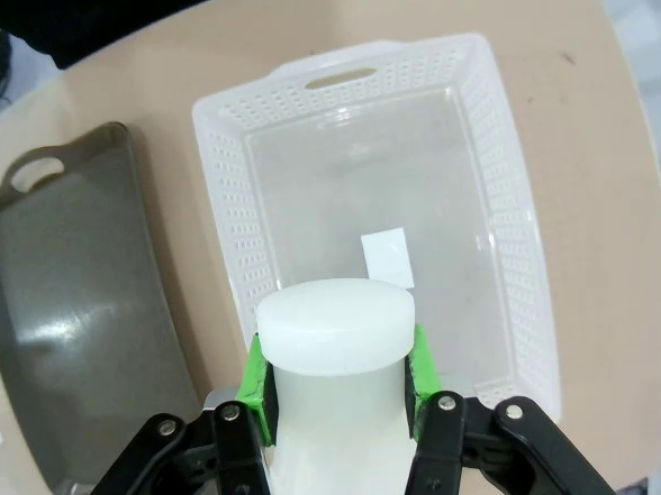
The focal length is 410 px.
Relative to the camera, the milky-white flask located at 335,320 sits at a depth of 11.9 cm.
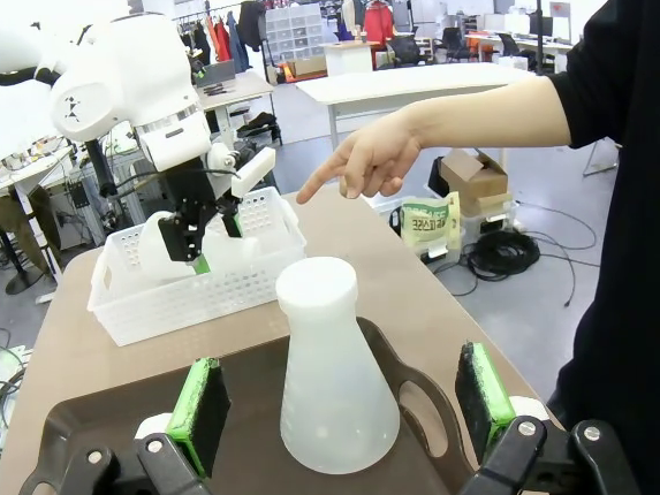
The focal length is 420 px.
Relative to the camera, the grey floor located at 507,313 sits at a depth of 164.4 cm.
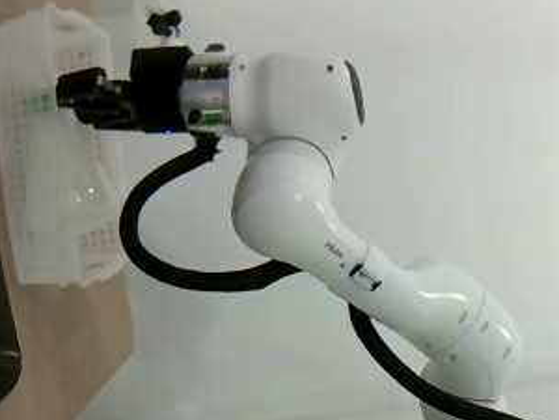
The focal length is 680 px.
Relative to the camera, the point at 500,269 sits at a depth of 146.1 cm.
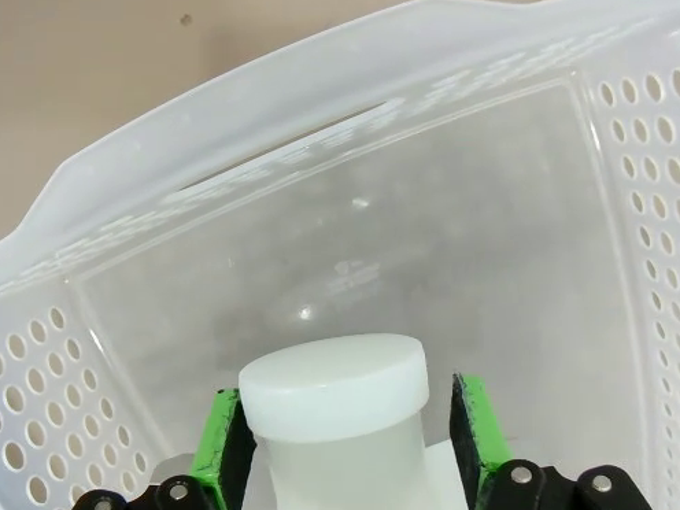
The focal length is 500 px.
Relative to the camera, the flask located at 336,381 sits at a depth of 11.5 cm.
